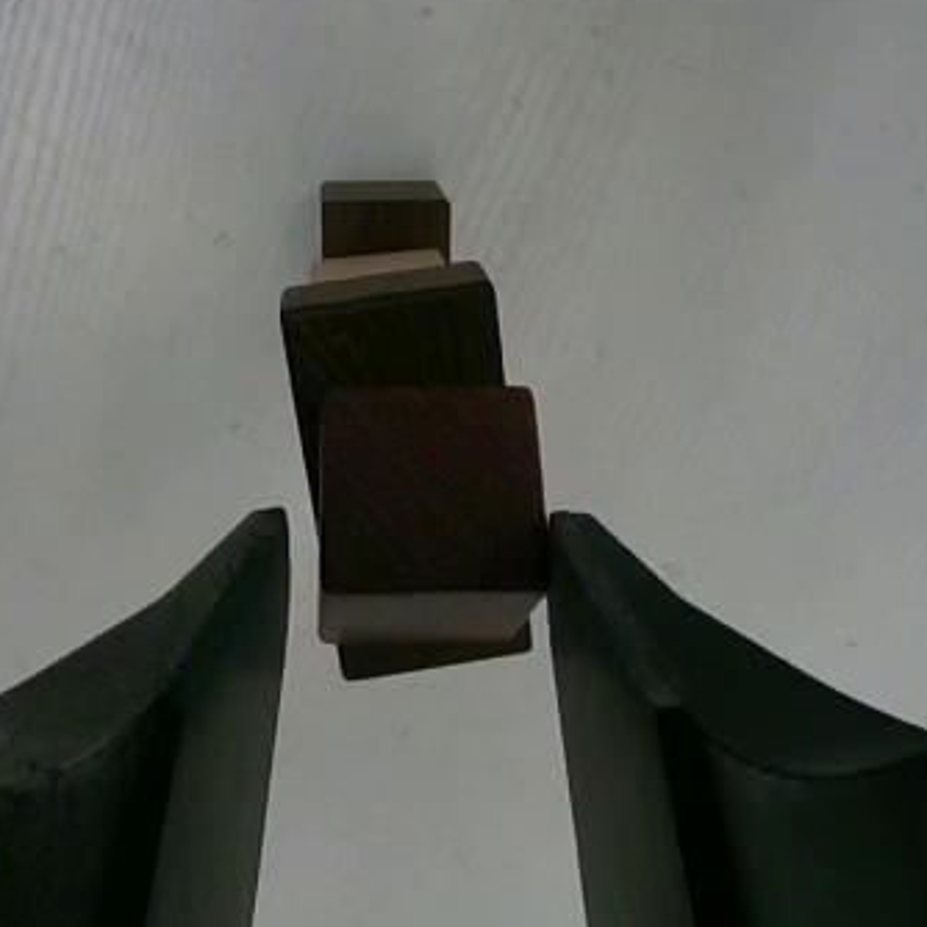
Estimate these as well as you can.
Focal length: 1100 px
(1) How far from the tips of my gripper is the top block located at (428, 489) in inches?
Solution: 0.3 inches
